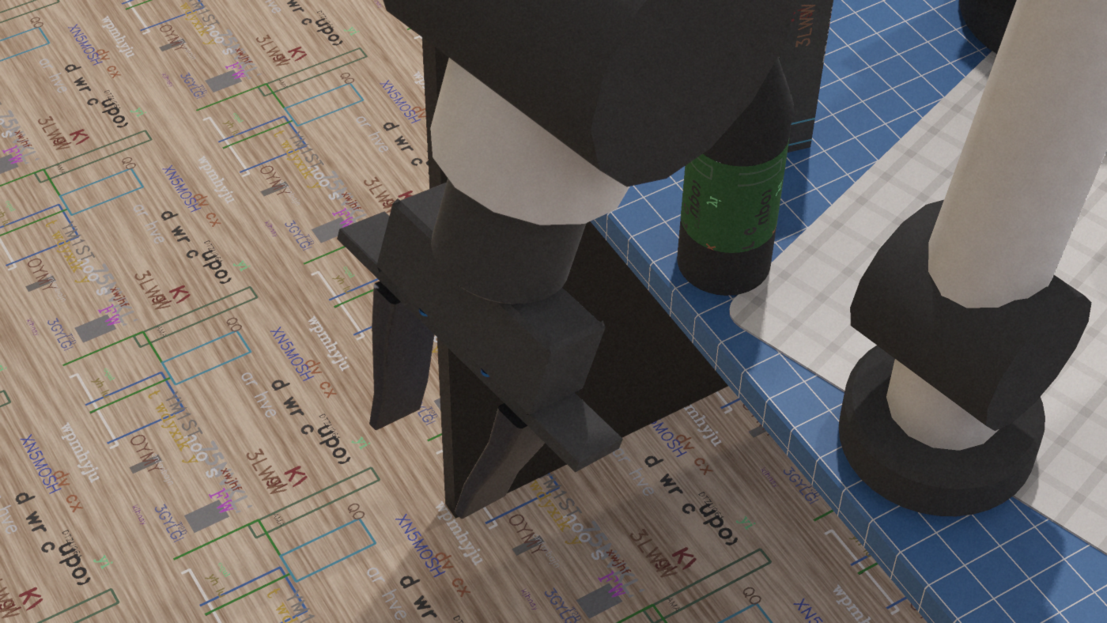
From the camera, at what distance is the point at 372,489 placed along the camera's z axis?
6.202 ft

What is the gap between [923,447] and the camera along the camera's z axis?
1.12m

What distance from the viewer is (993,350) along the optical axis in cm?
103.2

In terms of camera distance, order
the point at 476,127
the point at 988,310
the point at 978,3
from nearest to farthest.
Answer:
the point at 476,127 < the point at 988,310 < the point at 978,3

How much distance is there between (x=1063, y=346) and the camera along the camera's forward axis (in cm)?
107.7

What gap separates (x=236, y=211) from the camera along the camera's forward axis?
2125 mm

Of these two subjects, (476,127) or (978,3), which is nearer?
(476,127)

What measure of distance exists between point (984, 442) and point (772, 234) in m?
0.19

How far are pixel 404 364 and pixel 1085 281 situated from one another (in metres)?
0.65

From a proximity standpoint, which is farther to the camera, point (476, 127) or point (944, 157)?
point (944, 157)

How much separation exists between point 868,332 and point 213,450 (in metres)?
0.98

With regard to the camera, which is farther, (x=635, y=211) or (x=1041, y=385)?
(x=635, y=211)

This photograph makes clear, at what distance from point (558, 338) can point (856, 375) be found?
0.53 m

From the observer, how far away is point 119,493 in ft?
6.18

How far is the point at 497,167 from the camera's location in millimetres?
613

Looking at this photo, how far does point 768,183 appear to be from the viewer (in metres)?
1.17

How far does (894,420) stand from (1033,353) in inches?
4.54

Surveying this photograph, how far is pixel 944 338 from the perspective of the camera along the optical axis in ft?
3.44

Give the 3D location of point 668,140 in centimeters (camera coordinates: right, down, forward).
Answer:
(3.5, -5.2, 59.6)

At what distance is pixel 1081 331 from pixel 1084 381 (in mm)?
126

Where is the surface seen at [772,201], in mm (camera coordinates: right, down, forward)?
(132, -66, 1193)

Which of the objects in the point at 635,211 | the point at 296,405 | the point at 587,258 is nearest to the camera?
the point at 635,211

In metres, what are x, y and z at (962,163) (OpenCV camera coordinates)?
(0.210, -0.076, 1.017)
